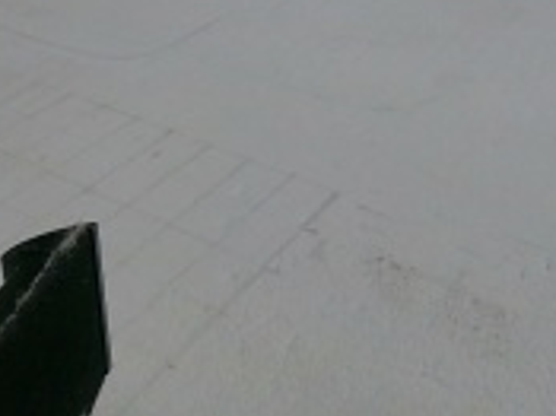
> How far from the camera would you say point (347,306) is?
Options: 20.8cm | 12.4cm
20.8cm
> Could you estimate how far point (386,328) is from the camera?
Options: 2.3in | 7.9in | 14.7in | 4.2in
7.9in
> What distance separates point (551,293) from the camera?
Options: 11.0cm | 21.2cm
21.2cm
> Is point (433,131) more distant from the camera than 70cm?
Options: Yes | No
No
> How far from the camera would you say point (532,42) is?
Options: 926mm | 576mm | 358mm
358mm
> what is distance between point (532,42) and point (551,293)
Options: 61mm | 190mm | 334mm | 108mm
190mm
